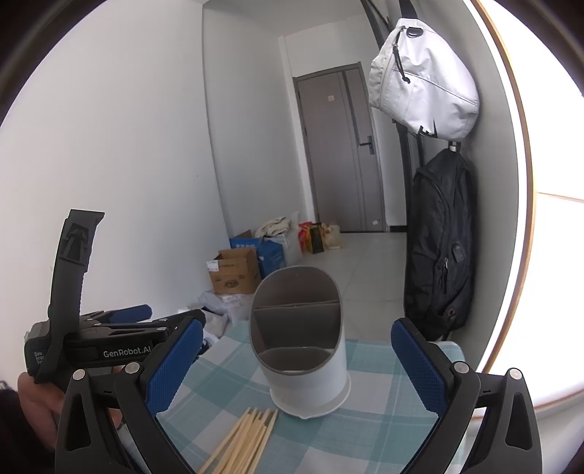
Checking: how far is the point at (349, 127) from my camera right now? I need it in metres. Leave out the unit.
2.20

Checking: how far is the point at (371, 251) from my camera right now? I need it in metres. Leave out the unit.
1.97

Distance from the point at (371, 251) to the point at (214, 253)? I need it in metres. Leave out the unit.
1.34

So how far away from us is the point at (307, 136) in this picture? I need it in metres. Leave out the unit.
2.44

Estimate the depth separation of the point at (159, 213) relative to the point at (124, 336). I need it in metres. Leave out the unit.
0.90

